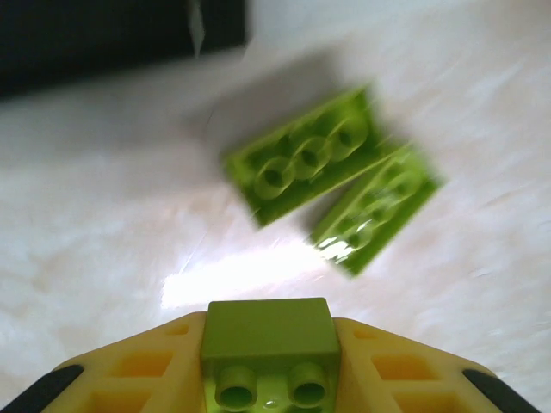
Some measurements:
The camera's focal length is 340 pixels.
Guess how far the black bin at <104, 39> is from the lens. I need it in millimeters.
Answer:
123
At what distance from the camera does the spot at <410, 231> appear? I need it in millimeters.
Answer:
183
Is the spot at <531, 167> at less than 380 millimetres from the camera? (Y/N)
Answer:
Y
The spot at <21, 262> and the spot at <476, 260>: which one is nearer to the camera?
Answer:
spot at <21, 262>
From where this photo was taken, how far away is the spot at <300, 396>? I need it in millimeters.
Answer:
74
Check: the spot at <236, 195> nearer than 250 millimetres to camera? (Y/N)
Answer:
Y
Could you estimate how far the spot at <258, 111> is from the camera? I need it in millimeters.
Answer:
144
